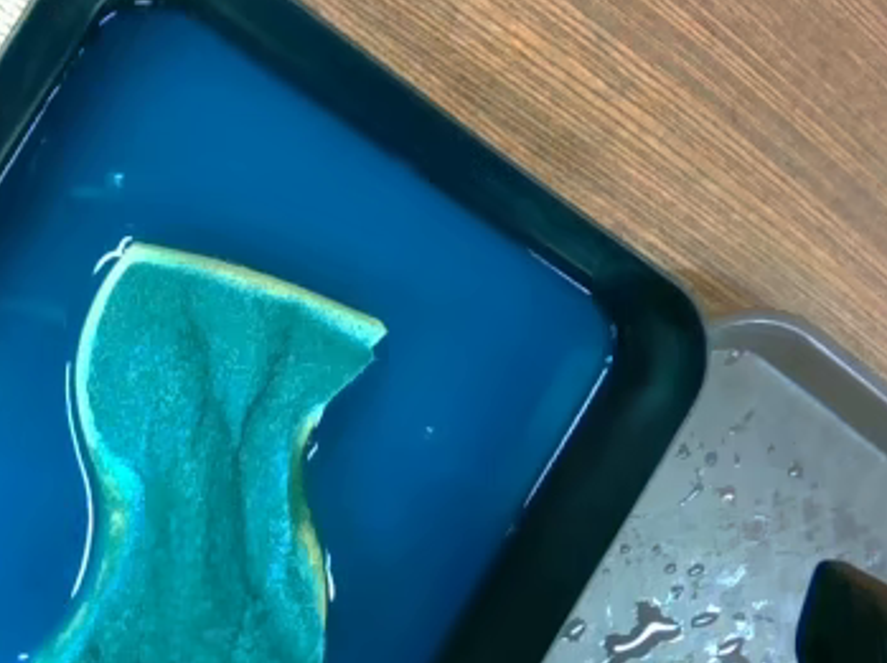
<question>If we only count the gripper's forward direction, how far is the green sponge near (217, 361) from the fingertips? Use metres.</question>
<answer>0.099 metres.</answer>
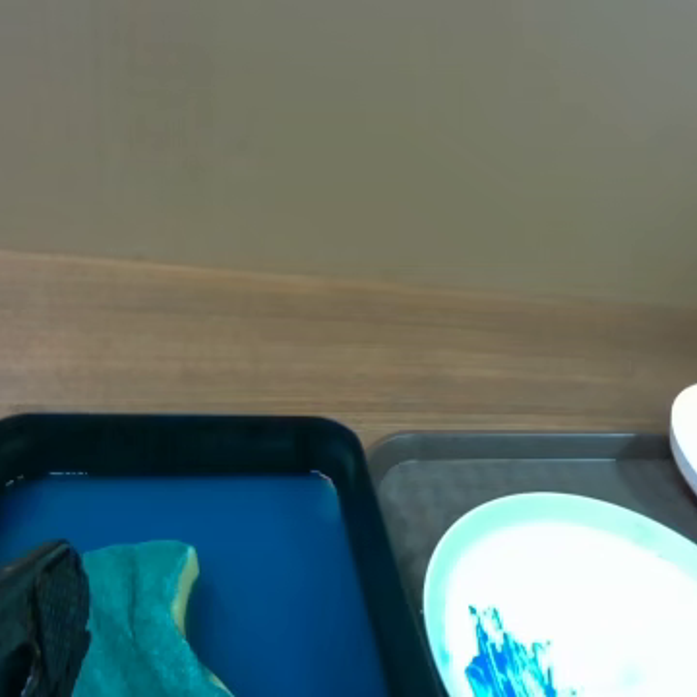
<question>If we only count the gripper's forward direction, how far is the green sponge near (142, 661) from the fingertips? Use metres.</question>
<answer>0.083 metres.</answer>
